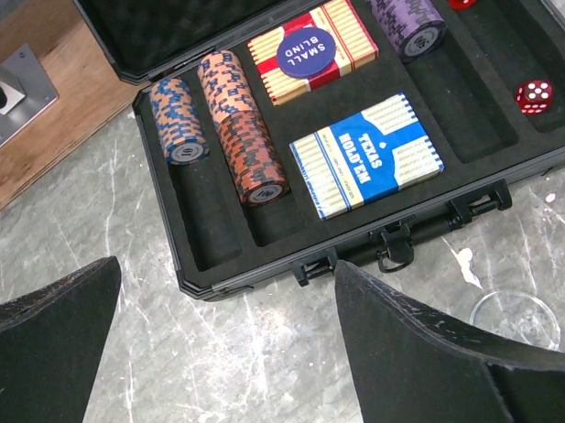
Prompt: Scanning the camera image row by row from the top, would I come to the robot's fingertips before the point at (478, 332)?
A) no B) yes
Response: B

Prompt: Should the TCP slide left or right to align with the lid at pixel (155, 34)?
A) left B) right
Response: A

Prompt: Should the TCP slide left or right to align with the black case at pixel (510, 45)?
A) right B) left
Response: A

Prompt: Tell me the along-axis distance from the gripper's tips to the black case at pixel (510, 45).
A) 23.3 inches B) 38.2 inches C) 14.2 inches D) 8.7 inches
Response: D

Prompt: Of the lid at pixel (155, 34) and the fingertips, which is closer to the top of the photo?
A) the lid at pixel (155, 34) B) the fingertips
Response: A

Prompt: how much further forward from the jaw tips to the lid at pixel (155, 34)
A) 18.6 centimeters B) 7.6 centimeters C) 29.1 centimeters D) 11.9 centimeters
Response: C

